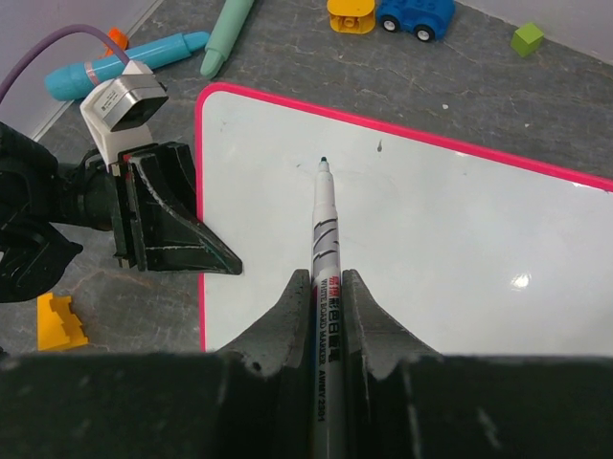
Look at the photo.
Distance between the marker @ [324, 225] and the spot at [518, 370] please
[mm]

120

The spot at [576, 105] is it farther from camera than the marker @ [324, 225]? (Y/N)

Y

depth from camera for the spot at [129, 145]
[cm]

33.8

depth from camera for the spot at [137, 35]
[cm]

64.0

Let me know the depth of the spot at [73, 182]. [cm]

35.3

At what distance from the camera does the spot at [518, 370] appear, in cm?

3.2

